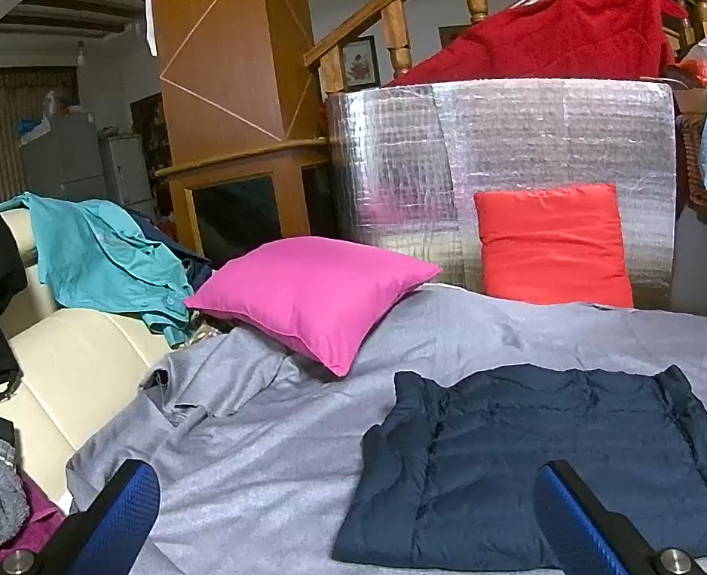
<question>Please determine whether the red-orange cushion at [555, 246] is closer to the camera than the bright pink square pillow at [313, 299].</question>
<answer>Nope</answer>
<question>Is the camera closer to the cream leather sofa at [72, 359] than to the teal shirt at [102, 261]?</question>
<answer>Yep</answer>
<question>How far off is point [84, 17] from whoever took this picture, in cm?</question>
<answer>Looks like 339.2 centimetres.</answer>
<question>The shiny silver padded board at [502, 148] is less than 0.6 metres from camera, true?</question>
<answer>Nope</answer>
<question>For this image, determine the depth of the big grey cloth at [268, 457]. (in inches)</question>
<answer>About 24.6 inches from the camera.</answer>
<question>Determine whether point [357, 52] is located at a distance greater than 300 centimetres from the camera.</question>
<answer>Yep</answer>
